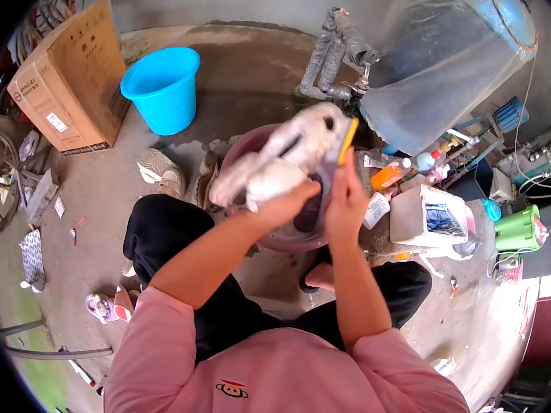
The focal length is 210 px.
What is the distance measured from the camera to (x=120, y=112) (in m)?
0.77

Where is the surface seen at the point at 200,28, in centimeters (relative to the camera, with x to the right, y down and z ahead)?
(-57.4, -127.2, 104.5)

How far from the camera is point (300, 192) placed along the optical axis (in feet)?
0.81

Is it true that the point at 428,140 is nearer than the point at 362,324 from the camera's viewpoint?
No

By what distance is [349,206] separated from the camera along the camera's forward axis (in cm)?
26.3

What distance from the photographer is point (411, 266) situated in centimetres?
45.7

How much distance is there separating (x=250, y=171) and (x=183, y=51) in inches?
28.98

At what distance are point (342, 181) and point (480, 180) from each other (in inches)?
44.24

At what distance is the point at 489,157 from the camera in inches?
58.99

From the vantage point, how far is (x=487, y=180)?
28.62 inches

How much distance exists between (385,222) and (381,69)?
530 mm

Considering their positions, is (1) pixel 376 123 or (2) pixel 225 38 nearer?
(1) pixel 376 123

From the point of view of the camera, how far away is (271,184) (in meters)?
0.23

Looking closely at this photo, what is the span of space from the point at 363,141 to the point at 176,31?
153.9cm

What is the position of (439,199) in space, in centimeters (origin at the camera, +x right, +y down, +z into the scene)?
(54.7, -1.8, 55.5)

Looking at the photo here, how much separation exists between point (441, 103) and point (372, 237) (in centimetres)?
48.7

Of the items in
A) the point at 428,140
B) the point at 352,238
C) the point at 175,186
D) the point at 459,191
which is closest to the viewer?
the point at 352,238

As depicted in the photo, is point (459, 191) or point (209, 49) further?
point (209, 49)

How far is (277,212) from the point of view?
0.811 ft

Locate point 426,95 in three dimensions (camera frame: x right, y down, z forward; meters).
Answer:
(0.418, -0.310, 0.417)

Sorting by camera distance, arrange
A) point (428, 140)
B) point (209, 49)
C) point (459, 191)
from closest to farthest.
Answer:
1. point (428, 140)
2. point (459, 191)
3. point (209, 49)

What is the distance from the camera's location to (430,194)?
539 mm

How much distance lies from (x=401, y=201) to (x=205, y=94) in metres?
1.04
